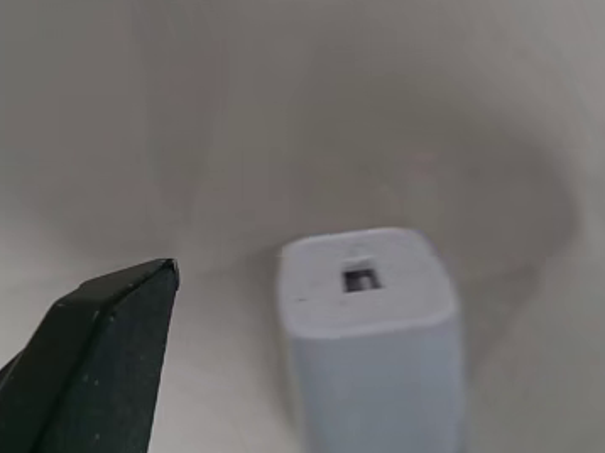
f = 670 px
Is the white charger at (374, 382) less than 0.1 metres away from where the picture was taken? Yes.
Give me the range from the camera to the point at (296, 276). 0.096 metres.
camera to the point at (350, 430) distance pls 0.088 metres.
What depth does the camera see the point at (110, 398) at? 0.075 metres.
